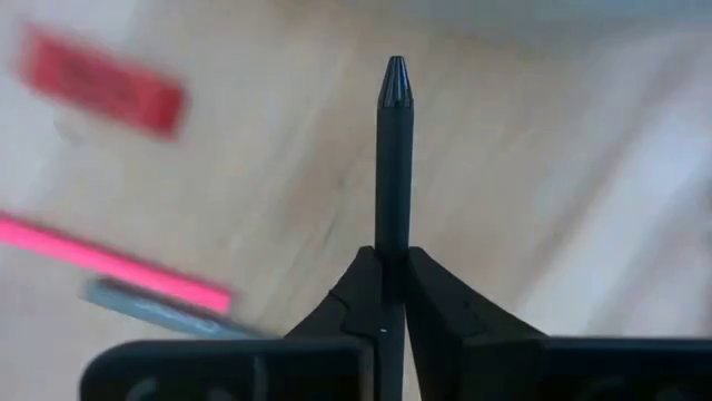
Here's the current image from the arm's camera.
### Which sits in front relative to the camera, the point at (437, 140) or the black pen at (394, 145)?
The black pen at (394, 145).

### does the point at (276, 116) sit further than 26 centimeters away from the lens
No.

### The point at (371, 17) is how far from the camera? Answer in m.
About 0.138 meters.

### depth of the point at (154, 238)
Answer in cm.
About 14.1 centimeters.

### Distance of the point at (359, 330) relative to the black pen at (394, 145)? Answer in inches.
About 1.9 inches.

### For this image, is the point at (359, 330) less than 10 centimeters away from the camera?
Yes.

